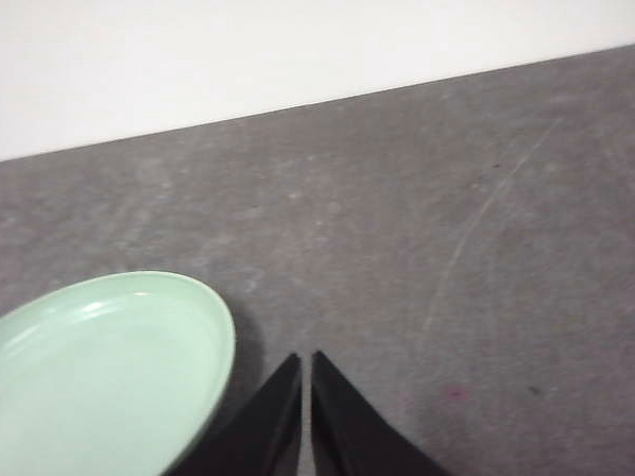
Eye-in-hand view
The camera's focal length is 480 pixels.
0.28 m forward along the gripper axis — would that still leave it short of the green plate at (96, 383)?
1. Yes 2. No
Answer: 2
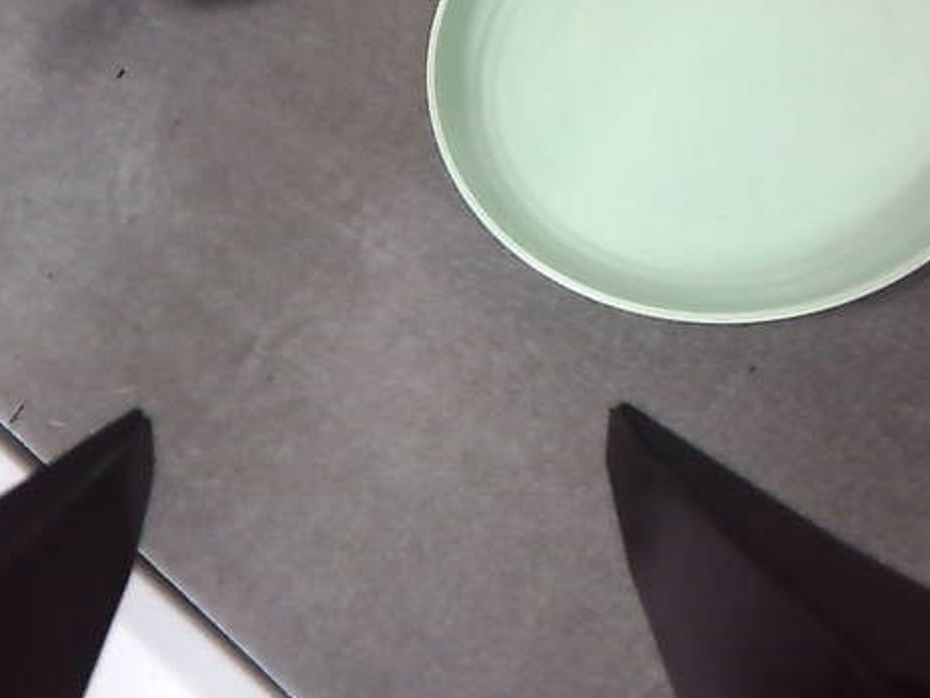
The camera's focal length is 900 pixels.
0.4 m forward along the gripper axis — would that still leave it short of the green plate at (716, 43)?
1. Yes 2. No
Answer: 2
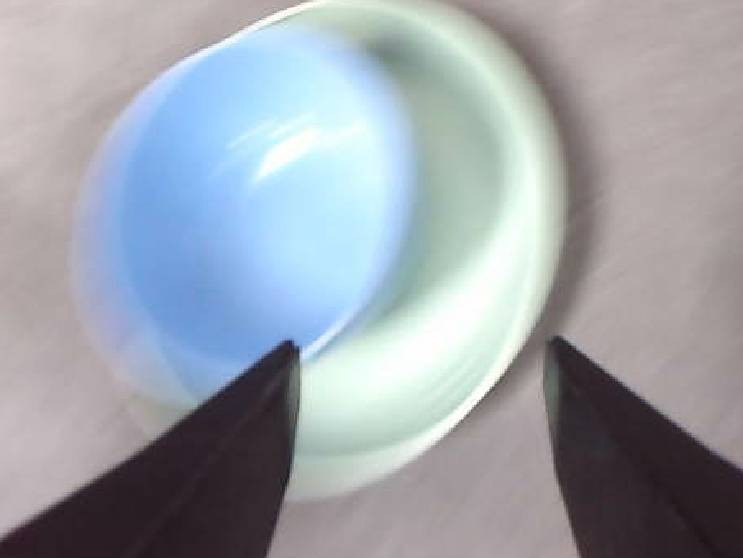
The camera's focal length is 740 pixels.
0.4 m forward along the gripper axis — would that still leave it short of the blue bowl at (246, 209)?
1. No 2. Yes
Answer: 1
